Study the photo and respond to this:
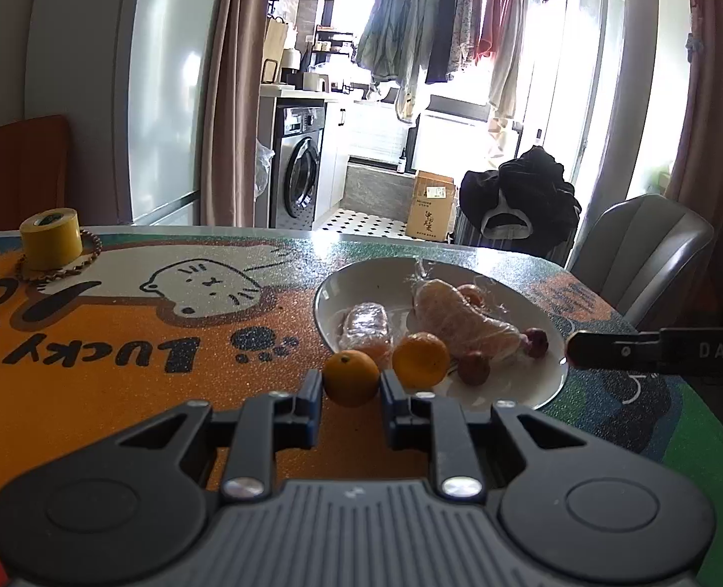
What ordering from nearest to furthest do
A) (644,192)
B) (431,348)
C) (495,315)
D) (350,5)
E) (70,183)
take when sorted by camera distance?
(431,348), (495,315), (70,183), (644,192), (350,5)

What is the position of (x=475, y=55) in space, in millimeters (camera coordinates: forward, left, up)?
(1699, -645, 1325)

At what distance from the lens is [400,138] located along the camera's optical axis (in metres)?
2.661

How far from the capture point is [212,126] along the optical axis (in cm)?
101.2

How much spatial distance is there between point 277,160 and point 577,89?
1483mm

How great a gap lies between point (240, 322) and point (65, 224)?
25.3 centimetres

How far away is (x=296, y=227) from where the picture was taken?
6.503ft

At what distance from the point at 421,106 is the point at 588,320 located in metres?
1.983

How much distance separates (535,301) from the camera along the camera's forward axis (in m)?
0.416

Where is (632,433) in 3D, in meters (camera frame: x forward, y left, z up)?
(0.236, -0.230, -0.119)

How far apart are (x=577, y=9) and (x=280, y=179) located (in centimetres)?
196.0

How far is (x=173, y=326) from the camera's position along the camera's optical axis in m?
0.280

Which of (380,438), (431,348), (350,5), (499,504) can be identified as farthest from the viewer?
(350,5)

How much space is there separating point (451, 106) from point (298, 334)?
2.588m

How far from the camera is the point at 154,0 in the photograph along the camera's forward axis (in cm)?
57.7

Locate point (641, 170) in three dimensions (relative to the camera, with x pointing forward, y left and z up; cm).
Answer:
(97.8, -98.7, 42.6)

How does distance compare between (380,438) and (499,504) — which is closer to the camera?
(499,504)

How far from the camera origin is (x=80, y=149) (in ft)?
2.338

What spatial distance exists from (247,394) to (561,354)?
0.775 feet

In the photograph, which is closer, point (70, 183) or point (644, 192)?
point (70, 183)

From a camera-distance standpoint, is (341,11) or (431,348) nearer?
(431,348)

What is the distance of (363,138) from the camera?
8.812 feet

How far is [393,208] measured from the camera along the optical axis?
2.789 meters
